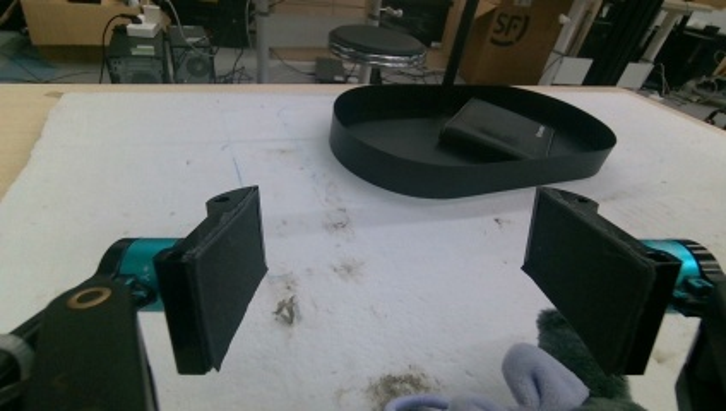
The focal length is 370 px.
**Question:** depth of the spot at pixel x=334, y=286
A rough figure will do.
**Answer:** approximately 0.20 meters

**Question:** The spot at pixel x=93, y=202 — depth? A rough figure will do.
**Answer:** approximately 0.23 meters

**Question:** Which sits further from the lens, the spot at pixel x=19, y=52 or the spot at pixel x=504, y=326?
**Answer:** the spot at pixel x=19, y=52

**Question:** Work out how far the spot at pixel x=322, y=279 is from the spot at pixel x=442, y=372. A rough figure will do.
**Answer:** approximately 0.08 meters

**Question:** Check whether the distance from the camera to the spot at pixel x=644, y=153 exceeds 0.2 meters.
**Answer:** yes

